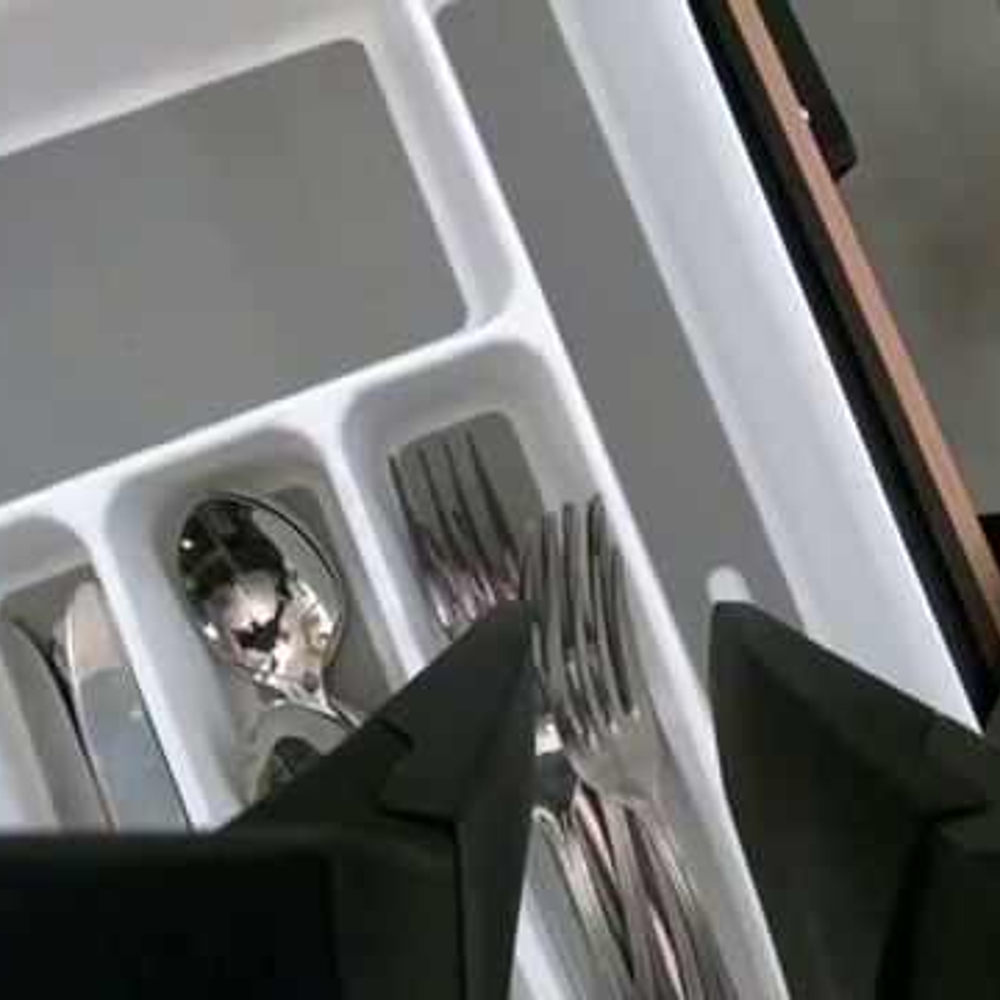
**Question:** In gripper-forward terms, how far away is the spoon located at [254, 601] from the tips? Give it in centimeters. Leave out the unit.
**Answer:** 11.0

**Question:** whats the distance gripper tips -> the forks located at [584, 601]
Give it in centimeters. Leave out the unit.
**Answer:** 12.4

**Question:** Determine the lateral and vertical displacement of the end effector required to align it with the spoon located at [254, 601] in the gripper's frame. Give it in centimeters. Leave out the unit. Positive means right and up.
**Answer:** [-8.3, -5.0]

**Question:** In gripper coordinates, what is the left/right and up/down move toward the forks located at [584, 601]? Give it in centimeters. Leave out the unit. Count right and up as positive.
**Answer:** [0.1, -5.1]

